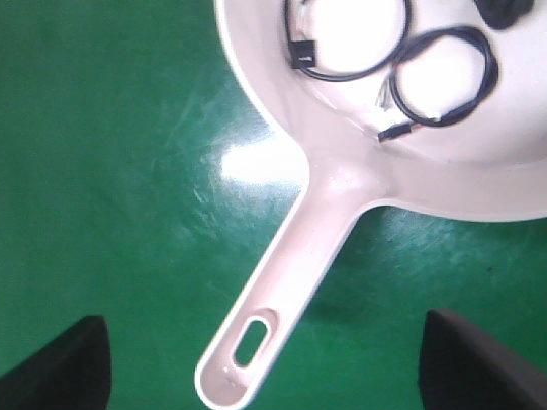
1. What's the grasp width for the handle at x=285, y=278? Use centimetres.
I'd say 3.0 centimetres.
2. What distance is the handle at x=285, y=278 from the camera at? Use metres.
Depth: 0.241 metres.
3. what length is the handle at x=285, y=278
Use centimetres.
Around 13.0 centimetres, longest side.
